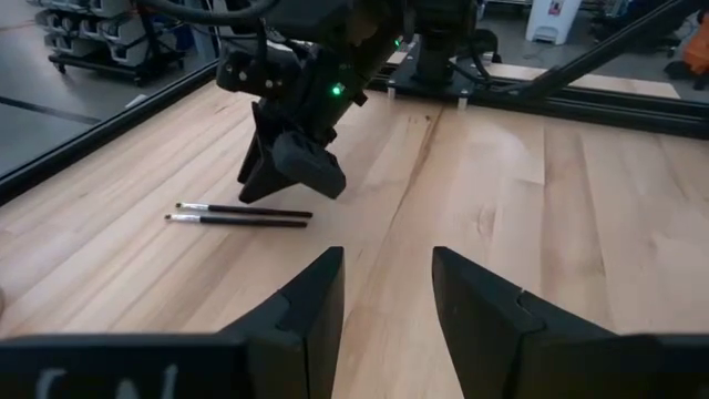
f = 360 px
distance camera pixel (661, 61)
Answer:
Depth: 107.8 inches.
From where the camera stands, is pixel (366, 167) or pixel (287, 274) closer?
Answer:
Pixel (287, 274) is closer.
What distance is pixel (69, 112) from the camera at?
Answer:
Estimated at 91.6 inches.
Is pixel (67, 106) nearer the camera than pixel (511, 354) is?
Answer:
no
camera to pixel (229, 309) distance pls
Answer:
Estimated at 10.6 inches.
How far is pixel (287, 274) to pixel (229, 309)?
Answer:
It comes to 2.0 inches.
How far is pixel (366, 167) from pixel (661, 61)?
Answer:
My estimate is 136.5 inches.
